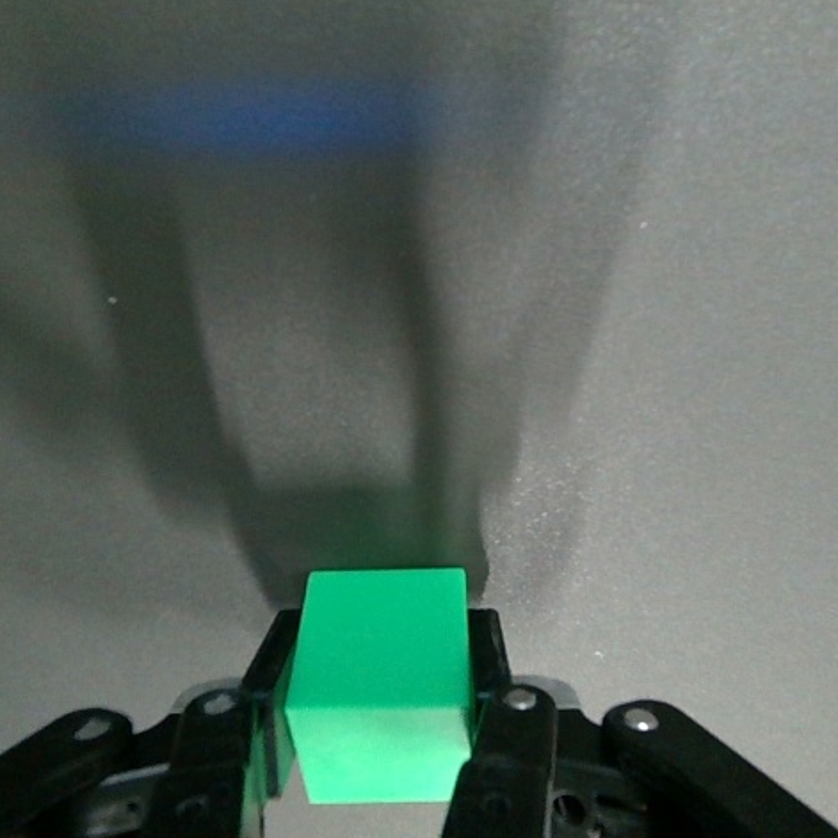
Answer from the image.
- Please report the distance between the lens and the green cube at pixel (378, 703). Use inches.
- Approximately 4.9 in.
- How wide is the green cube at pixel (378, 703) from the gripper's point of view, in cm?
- Somewhere near 3.4 cm.
